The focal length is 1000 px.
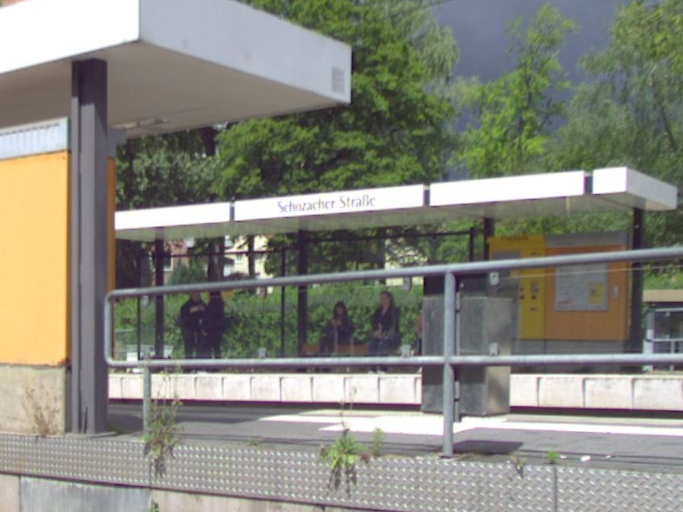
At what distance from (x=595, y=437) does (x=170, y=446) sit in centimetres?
229

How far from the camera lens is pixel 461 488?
464cm

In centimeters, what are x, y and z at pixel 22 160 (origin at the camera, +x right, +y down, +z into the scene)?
(-210, -63, 643)

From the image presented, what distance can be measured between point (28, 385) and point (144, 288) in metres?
1.15

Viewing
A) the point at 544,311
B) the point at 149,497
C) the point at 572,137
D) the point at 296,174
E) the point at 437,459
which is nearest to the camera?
the point at 437,459

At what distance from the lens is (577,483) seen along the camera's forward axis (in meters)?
4.35

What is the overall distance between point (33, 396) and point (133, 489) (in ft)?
3.32

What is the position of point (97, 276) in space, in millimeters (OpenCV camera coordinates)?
(-1509, 112, 6062)

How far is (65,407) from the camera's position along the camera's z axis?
20.0 ft

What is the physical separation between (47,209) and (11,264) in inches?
19.2

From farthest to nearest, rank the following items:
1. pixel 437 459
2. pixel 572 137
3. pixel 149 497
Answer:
1. pixel 572 137
2. pixel 149 497
3. pixel 437 459

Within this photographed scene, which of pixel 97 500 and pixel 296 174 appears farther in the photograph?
pixel 296 174

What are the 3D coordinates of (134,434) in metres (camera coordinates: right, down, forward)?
(-1.31, 1.09, 6.16)

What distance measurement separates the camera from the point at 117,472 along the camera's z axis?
5742mm

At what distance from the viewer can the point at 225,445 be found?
5.44 m

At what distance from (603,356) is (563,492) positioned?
585mm

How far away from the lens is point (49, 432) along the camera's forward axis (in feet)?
20.1

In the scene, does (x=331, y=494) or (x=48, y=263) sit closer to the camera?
(x=331, y=494)

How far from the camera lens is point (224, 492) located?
5365 millimetres

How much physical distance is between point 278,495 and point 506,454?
1192 mm

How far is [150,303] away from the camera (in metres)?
5.87

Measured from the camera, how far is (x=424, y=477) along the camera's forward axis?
4.71 metres

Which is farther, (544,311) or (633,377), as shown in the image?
(544,311)
